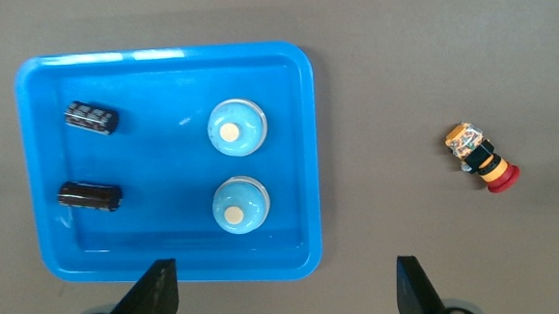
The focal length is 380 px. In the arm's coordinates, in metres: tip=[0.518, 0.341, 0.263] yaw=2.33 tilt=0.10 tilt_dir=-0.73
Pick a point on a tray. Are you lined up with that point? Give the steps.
Tray: pixel (311, 136)
Where the gripper would land: (322, 151)
Error right in the picture ≈ -0.010 m
Error up in the picture ≈ 0.022 m
Picture right, in the arm's axes = (cos(yaw), sin(yaw)) = (cos(2.33), sin(2.33)) = (-0.688, 0.725)
Picture up, in the arm's axes = (-sin(yaw), cos(yaw)) = (-0.725, -0.688)
Move = error right × picture right + error up × picture up = -0.010 × (-0.688, 0.725) + 0.022 × (-0.725, -0.688) = (-0.009, -0.022) m
Goal = tip + move = (0.518, 0.341) + (-0.009, -0.022) = (0.509, 0.319) m
Distance to move = √((-0.009)² + (-0.022)²) = 0.024 m
Lined up (within 0.02 m)? 0.024 ≥ 0.02, so no
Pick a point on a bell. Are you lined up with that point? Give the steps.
Bell: pixel (237, 128)
Where the gripper would land: (322, 151)
Error right in the picture ≈ -0.084 m
Error up in the picture ≈ 0.032 m
Picture right, in the arm's axes = (cos(yaw), sin(yaw)) = (cos(2.33), sin(2.33)) = (-0.688, 0.725)
Picture up, in the arm's axes = (-sin(yaw), cos(yaw)) = (-0.725, -0.688)
Move = error right × picture right + error up × picture up = -0.084 × (-0.688, 0.725) + 0.032 × (-0.725, -0.688) = (0.035, -0.083) m
Goal = tip + move = (0.518, 0.341) + (0.035, -0.083) = (0.553, 0.258) m
Distance to move = √(0.035² + (-0.083)²) = 0.090 m
Lined up (within 0.02 m)? 0.090 ≥ 0.02, so no
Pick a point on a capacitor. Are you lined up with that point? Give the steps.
Capacitor: pixel (90, 195)
Where the gripper would land: (322, 151)
Error right in the picture ≈ -0.264 m
Error up in the picture ≈ -0.047 m
Picture right, in the arm's axes = (cos(yaw), sin(yaw)) = (cos(2.33), sin(2.33)) = (-0.688, 0.725)
Picture up, in the arm's axes = (-sin(yaw), cos(yaw)) = (-0.725, -0.688)
Move = error right × picture right + error up × picture up = -0.264 × (-0.688, 0.725) + (-0.047) × (-0.725, -0.688) = (0.216, -0.159) m
Goal = tip + move = (0.518, 0.341) + (0.216, -0.159) = (0.734, 0.182) m
Distance to move = √(0.216² + (-0.159)²) = 0.268 m
Lined up (within 0.02 m)? 0.268 ≥ 0.02, so no
